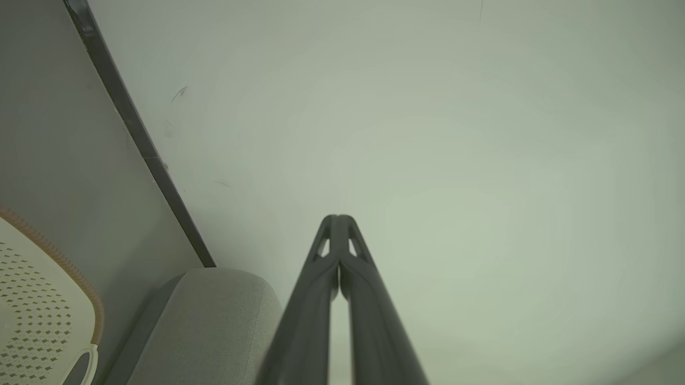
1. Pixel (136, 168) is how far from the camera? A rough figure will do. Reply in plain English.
Pixel (136, 168) sits about 682 mm away.
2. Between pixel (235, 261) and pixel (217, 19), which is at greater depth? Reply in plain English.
pixel (235, 261)
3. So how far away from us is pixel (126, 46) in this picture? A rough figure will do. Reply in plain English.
About 559 mm.
